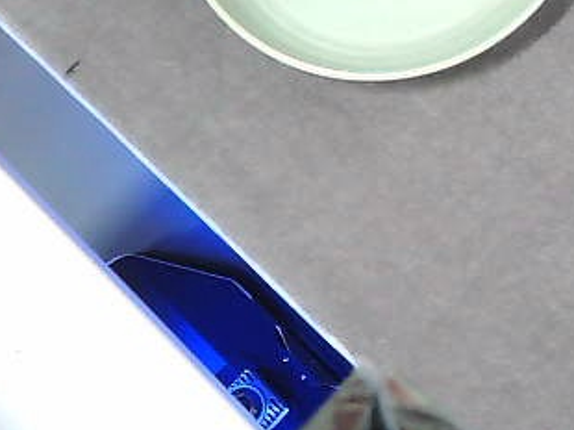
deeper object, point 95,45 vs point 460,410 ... Point 95,45.
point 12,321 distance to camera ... 409 mm.
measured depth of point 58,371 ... 400 mm.
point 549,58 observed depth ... 393 mm.
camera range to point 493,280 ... 377 mm.
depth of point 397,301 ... 384 mm.
